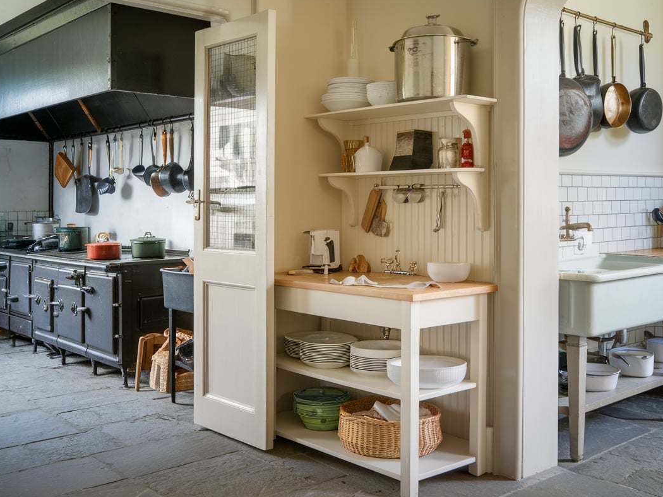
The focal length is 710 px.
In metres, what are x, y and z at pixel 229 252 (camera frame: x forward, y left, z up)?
(3.84, 0.55, -0.02)

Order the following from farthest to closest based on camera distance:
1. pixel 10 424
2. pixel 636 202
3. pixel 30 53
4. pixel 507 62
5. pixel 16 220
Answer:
pixel 16 220 → pixel 30 53 → pixel 636 202 → pixel 10 424 → pixel 507 62

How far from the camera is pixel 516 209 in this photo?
330 centimetres

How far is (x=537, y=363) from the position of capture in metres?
3.40

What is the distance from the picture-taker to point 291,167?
3968 mm

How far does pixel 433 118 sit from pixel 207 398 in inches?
78.1

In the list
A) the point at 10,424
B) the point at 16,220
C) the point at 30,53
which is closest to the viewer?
the point at 10,424

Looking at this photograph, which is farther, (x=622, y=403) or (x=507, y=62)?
(x=622, y=403)

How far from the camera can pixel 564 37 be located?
4.46 meters

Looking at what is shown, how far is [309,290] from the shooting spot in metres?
3.59

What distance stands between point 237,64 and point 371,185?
39.6 inches

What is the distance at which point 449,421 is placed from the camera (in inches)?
145

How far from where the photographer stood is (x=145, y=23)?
16.0 feet

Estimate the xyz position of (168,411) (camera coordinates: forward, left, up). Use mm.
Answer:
(4462, 1017, -1019)

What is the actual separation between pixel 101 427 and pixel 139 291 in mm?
1278

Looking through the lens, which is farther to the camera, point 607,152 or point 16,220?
point 16,220

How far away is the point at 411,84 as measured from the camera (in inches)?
135

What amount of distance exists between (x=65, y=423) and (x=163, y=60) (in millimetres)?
2509

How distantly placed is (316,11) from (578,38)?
1.68m

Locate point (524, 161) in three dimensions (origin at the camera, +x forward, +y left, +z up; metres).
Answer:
(3.30, -0.90, 0.40)

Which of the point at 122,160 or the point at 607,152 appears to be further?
the point at 122,160

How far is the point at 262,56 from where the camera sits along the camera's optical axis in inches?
141

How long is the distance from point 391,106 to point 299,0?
936 mm
